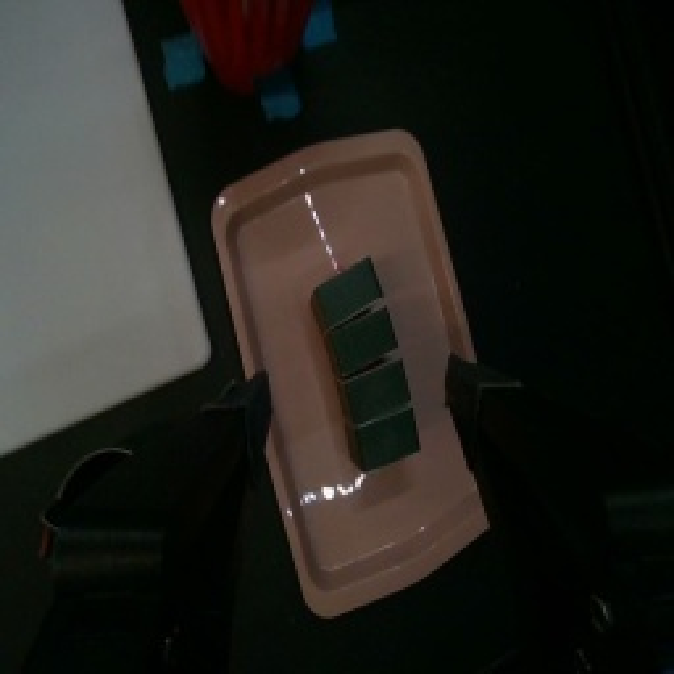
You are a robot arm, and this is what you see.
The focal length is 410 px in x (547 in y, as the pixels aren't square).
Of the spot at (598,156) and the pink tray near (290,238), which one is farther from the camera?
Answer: the spot at (598,156)
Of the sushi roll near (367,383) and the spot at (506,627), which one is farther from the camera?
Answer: the spot at (506,627)
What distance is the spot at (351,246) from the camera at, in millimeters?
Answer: 288 mm
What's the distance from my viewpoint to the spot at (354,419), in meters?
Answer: 0.24 m
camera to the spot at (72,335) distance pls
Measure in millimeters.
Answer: 249 mm
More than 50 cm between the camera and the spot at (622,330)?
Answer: no
